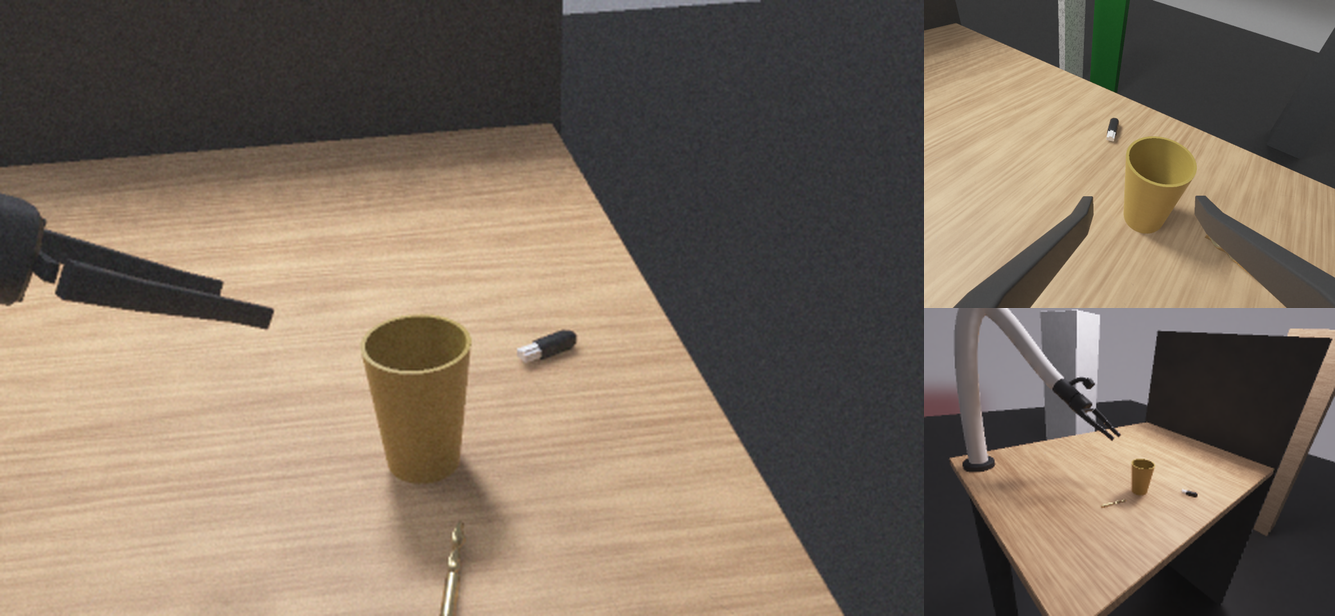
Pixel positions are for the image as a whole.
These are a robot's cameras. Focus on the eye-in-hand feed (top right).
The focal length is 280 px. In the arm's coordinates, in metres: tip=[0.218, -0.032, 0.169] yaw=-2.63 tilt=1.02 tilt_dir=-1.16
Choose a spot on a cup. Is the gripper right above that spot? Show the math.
Cup: pixel (1158, 168)
Going straight down, the gripper lands at: (1115, 300)
Offset right in the picture ~ 0.040 m
Offset up in the picture ~ 0.125 m
Picture right, in the arm's axes = (cos(yaw), sin(yaw)) = (cos(-2.63), sin(-2.63)) = (-0.872, -0.490)
Picture up, in the arm's axes = (-sin(yaw), cos(yaw)) = (0.490, -0.872)
Move = offset right * picture right + offset up * picture up = 0.040 * (-0.872, -0.490) + 0.125 * (0.490, -0.872) = (0.026, -0.129) m
Target = tip + move = (0.218, -0.032) + (0.026, -0.129) = (0.244, -0.161) m
Distance to move = sqrt(0.026**2 + (-0.129)**2) = 0.132 m
Lined up (within 0.02 m)? 0.132 >= 0.02, so no
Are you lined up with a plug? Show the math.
Plug: pixel (1113, 128)
Going straight down, the gripper lands at: (1115, 300)
Offset right in the picture ~ -0.012 m
Offset up in the picture ~ 0.243 m
Picture right, in the arm's axes = (cos(yaw), sin(yaw)) = (cos(-2.63), sin(-2.63)) = (-0.872, -0.490)
Picture up, in the arm's axes = (-sin(yaw), cos(yaw)) = (0.490, -0.872)
Move = offset right * picture right + offset up * picture up = -0.012 * (-0.872, -0.490) + 0.243 * (0.490, -0.872) = (0.130, -0.206) m
Target = tip + move = (0.218, -0.032) + (0.130, -0.206) = (0.348, -0.238) m
Distance to move = sqrt(0.130**2 + (-0.206)**2) = 0.244 m
Lined up (within 0.02 m)? 0.244 >= 0.02, so no
